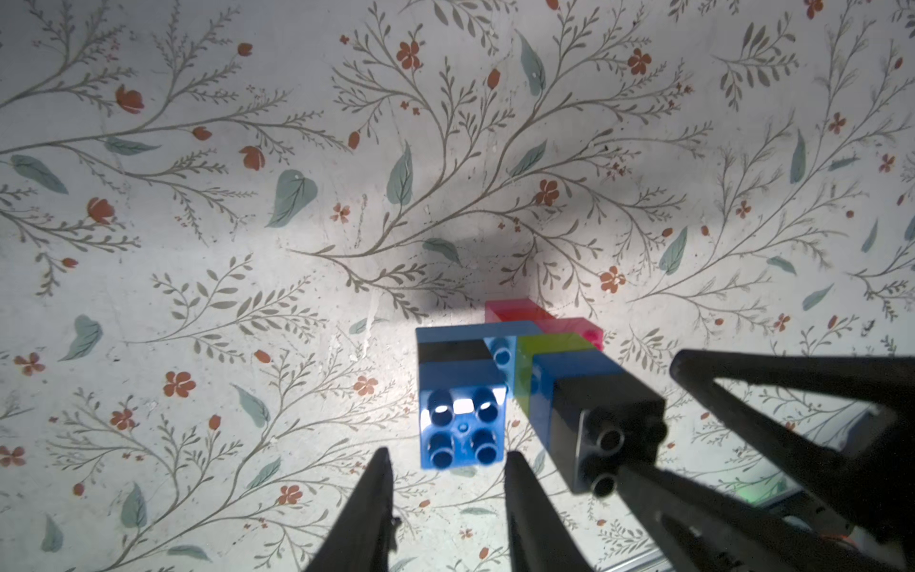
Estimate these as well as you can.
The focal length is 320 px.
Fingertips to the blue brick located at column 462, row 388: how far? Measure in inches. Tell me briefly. 0.9 inches, roughly.
